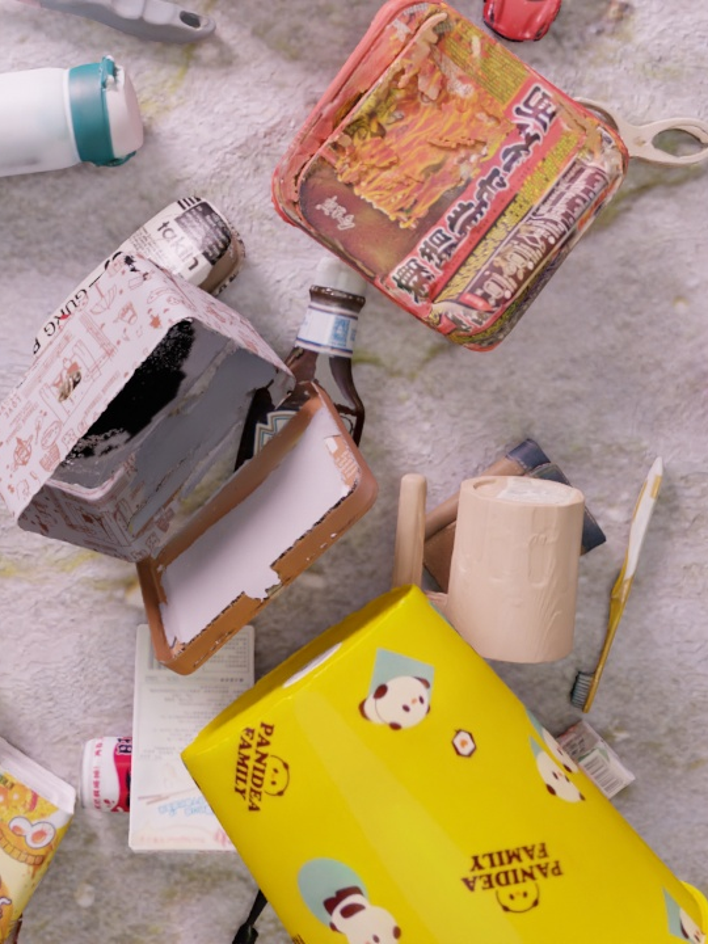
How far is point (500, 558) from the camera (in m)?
0.753
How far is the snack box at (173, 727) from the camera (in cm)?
83.7
